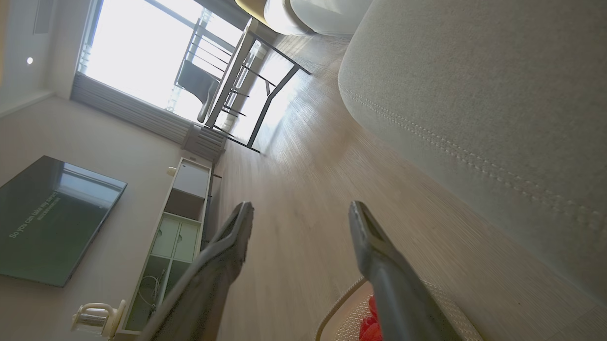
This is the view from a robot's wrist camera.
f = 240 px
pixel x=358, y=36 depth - 42.9 centimeters
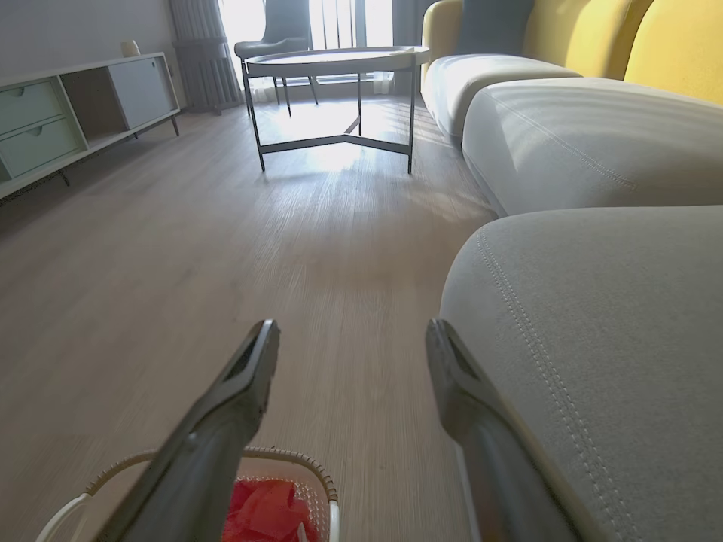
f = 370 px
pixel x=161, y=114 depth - 219.3 centimeters
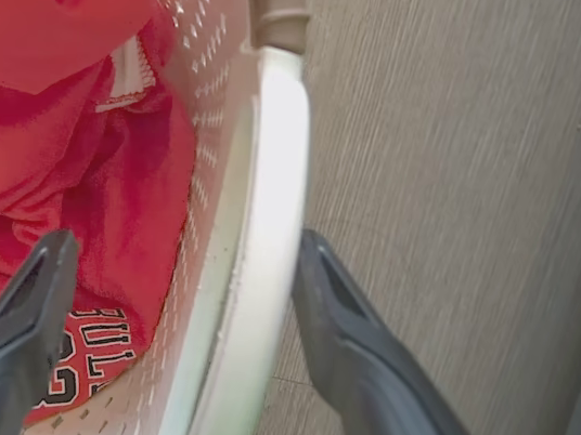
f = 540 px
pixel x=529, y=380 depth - 28.9 centimeters
